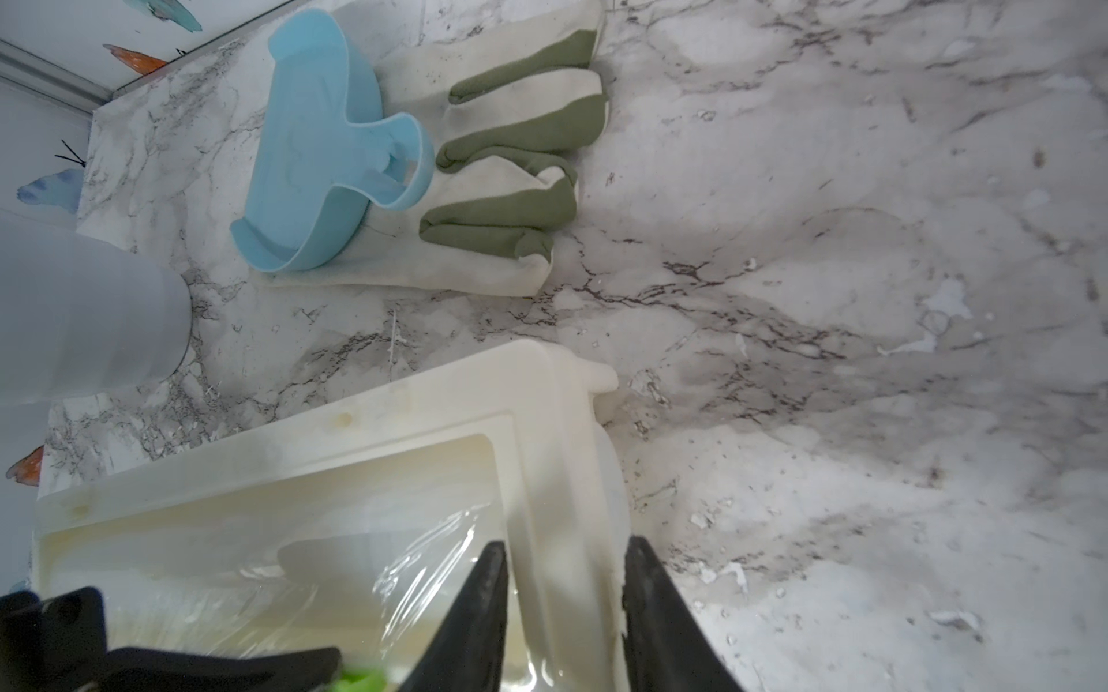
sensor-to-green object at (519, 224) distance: 18.2 cm
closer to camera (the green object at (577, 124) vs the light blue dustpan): the green object
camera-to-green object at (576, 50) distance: 17.7 cm
